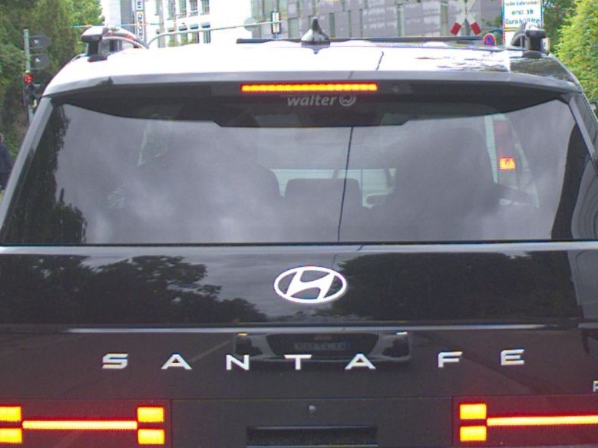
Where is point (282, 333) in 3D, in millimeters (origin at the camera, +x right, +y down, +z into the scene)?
(-35, 243, 5919)

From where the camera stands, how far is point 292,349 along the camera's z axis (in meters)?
6.01

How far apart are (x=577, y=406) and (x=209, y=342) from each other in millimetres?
875

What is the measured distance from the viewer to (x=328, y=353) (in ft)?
19.7

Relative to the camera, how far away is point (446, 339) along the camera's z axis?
602 cm

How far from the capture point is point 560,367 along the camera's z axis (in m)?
6.03

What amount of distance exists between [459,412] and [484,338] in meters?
0.18

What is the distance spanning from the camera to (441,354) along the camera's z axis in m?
5.97

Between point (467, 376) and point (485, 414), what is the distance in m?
0.09

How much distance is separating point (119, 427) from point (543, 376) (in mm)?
975

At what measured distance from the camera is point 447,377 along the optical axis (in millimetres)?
5989

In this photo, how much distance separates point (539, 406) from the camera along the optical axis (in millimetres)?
6128

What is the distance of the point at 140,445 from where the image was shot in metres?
6.10

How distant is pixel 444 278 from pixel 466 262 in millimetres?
98

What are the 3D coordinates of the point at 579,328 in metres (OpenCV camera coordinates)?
(0.64, 0.24, 6.01)

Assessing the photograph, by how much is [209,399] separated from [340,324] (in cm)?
36

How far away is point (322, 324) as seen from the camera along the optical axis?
5976mm

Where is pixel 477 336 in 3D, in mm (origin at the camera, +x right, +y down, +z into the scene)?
(407, 254, 5990)
